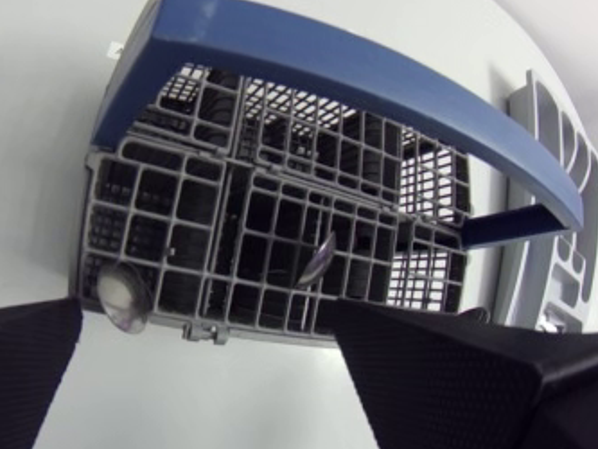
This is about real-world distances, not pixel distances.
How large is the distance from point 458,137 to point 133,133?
12.1 centimetres

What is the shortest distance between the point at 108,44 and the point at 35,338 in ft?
0.86

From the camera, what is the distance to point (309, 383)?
1.043ft

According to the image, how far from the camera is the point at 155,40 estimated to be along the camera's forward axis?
2.94 inches

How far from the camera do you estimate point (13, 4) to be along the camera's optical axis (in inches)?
8.79

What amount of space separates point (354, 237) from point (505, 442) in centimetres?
15.6

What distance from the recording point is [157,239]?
0.511ft

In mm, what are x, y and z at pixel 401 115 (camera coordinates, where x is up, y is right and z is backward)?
(26, 26, -96)

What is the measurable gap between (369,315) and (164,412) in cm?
22.4

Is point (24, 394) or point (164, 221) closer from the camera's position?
point (24, 394)

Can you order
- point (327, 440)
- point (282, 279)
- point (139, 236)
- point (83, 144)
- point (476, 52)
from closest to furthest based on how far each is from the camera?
1. point (139, 236)
2. point (282, 279)
3. point (83, 144)
4. point (327, 440)
5. point (476, 52)

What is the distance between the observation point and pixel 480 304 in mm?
437

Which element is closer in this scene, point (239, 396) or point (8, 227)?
point (8, 227)

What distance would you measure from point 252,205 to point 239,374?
0.539 ft

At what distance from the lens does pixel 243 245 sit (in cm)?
17.5

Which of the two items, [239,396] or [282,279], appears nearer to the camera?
[282,279]

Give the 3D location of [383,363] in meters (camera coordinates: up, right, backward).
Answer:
(-0.032, 0.021, -0.091)

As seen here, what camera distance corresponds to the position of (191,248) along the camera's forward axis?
16.3cm

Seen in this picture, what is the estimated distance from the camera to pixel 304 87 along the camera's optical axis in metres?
0.09

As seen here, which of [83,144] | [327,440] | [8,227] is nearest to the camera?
[8,227]

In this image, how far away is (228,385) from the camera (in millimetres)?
284

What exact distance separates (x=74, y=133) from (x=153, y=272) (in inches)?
6.14

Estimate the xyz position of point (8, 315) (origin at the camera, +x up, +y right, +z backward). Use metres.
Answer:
(-0.020, -0.059, -0.067)
